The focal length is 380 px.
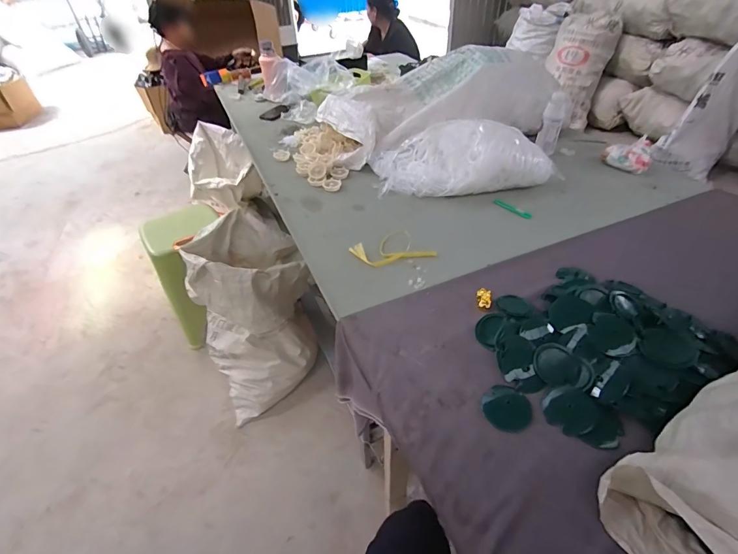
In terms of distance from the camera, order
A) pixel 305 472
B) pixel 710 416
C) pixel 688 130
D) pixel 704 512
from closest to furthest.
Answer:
pixel 704 512 < pixel 710 416 < pixel 305 472 < pixel 688 130

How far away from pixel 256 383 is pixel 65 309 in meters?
1.080

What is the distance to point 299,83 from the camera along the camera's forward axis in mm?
1507

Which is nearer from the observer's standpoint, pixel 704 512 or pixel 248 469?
pixel 704 512

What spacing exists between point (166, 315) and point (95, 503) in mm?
658

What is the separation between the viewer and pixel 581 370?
60.1 centimetres

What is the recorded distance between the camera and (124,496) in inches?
44.05

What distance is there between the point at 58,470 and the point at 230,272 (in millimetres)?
866

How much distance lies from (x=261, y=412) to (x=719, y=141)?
2517 mm

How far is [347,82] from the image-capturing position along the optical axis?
5.040 feet

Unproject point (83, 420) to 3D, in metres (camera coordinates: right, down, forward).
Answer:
(-0.992, 0.498, 1.312)

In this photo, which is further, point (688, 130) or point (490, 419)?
point (688, 130)

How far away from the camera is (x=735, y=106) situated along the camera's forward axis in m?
1.880

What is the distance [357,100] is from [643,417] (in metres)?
1.150

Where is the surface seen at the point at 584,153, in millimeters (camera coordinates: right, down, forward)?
(678, -387, 1187)

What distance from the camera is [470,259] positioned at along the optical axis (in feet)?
2.712

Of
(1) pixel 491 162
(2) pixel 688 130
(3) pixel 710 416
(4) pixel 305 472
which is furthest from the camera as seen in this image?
(2) pixel 688 130

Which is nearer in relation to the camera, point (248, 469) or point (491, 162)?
point (491, 162)

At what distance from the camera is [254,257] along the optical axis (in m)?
1.254

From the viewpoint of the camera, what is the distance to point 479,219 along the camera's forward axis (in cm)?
95.3

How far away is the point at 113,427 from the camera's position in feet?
4.198

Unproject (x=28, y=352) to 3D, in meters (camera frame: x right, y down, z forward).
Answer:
(-1.343, 0.297, 1.487)

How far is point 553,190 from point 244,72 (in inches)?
64.50
